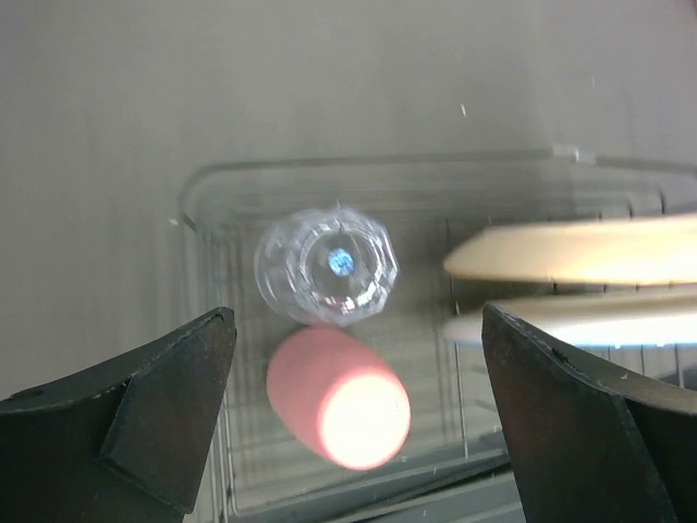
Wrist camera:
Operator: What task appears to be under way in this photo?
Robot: A gripper seems to be placing dishes in a wire rack or picking them out of it.
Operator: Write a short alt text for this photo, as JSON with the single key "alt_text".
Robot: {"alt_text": "A gripper above a wire rack holding a clear faceted cup, a pink cup and two plates on a grey surface"}
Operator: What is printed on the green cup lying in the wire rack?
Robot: The cup in the rack is pink rather than green, and no print can be seen on it.
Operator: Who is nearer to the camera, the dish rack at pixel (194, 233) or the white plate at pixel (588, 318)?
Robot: The white plate.
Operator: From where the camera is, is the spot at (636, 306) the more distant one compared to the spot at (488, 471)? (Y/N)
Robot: N.
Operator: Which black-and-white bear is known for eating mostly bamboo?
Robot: The giant panda
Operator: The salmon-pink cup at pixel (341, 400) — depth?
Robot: 19.4 cm.
